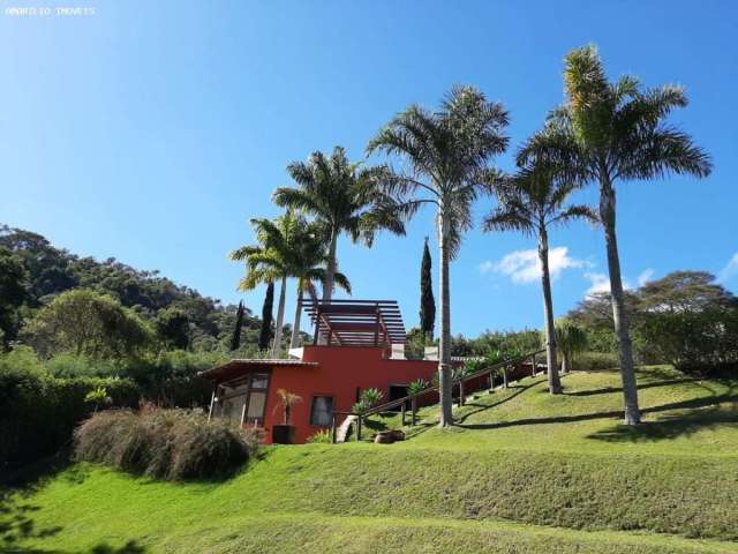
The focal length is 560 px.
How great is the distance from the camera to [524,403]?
16438 millimetres

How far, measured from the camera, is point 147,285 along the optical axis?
2689 inches

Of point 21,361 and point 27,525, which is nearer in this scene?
point 27,525

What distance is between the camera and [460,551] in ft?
25.2

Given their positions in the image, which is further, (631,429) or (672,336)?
(672,336)

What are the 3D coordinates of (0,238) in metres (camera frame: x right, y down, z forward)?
(-47.94, -5.03, 72.62)

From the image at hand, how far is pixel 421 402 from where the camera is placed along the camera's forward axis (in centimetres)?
2058

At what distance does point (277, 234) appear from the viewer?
2942 cm

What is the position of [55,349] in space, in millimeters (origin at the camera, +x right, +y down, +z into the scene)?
(-17468, 4021, 31141)

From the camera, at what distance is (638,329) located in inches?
671

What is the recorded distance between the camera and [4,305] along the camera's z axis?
37625 mm

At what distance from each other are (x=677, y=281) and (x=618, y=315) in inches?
1070

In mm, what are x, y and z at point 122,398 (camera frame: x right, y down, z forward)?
(-10056, 4969, 22797)

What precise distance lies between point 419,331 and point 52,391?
26833 mm

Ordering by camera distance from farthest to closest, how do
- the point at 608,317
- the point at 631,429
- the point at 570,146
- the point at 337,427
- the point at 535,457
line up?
the point at 608,317 → the point at 337,427 → the point at 570,146 → the point at 631,429 → the point at 535,457

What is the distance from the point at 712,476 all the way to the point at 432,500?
176 inches

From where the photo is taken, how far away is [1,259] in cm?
3978

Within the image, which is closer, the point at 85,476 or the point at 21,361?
the point at 85,476

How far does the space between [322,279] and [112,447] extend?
16147 millimetres

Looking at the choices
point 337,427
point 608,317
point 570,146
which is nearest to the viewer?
point 570,146

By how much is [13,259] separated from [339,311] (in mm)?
31190

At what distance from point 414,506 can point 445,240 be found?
29.5 ft

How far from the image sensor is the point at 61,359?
22688mm
